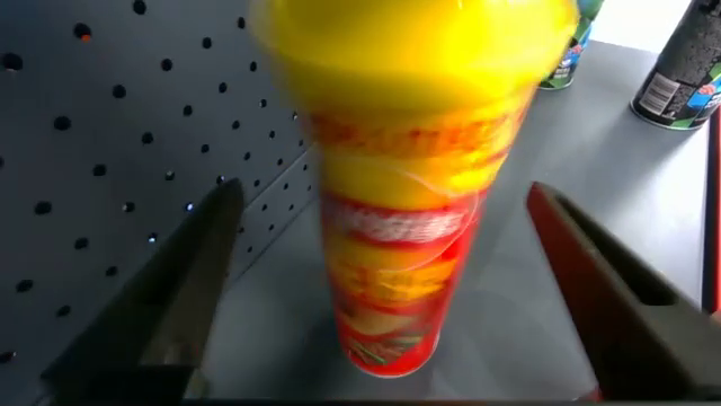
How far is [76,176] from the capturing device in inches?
6.70

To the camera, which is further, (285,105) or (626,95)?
(626,95)

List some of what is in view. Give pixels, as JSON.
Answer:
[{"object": "yellow lid", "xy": [417, 40]}]

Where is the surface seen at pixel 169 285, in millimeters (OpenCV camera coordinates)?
(-43, 17, 82)

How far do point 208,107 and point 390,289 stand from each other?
16.0cm

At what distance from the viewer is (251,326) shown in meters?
0.255

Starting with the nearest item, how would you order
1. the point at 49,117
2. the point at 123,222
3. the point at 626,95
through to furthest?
the point at 49,117, the point at 123,222, the point at 626,95

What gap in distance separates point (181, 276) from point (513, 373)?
0.208 metres

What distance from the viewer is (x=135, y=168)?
0.630 feet

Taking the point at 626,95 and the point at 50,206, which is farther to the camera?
the point at 626,95

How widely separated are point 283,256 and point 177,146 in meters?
0.120

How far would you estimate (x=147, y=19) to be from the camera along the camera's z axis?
0.175 metres

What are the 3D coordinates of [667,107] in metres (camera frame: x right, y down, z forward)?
(0.301, -0.101, 0.356)

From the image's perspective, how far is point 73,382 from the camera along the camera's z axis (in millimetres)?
62

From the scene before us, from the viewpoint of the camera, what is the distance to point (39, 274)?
170mm

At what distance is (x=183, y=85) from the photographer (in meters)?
0.200

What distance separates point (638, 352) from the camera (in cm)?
7.6

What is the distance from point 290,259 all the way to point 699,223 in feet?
1.050
